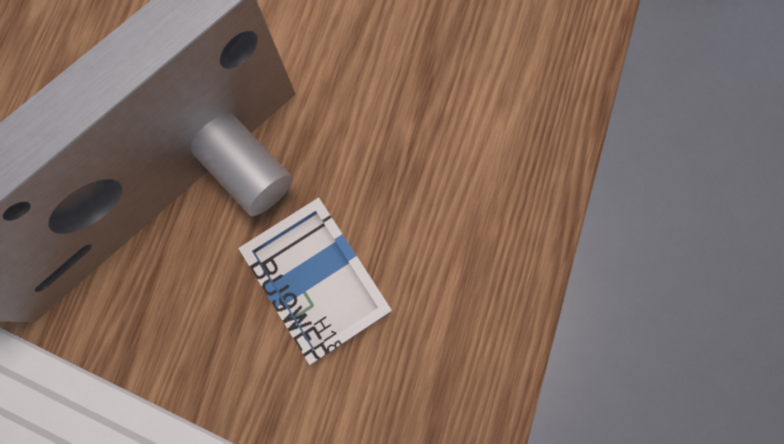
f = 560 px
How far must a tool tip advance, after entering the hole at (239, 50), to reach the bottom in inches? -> 0.4
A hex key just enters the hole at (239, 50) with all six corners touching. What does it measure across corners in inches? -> 0.8
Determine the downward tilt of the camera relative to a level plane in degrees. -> 80
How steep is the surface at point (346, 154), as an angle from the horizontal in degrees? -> 0
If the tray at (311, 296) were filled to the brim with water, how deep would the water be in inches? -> 0.3
